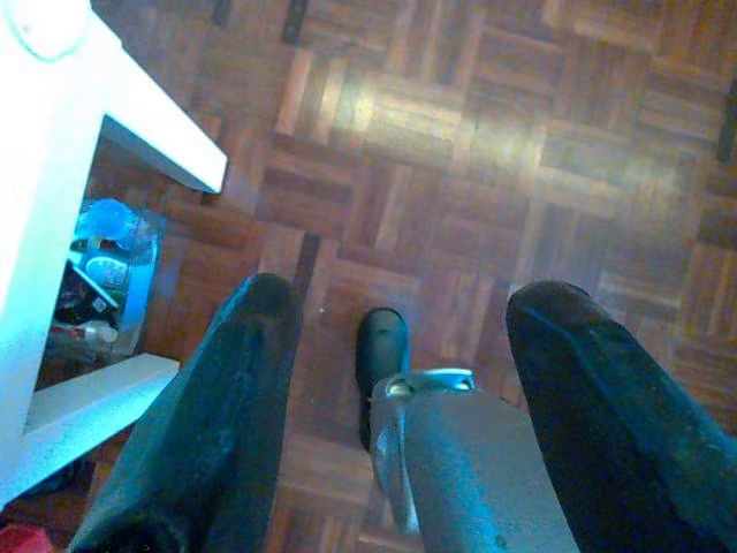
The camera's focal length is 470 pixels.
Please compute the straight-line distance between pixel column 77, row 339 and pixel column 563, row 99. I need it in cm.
78.0 cm
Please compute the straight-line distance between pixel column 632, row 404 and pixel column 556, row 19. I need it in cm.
79.1 cm
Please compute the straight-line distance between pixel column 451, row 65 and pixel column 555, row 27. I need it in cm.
16.9 cm
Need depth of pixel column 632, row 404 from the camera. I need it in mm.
62 mm
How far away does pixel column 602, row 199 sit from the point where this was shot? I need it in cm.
70.3 cm
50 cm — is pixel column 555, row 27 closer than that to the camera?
nope
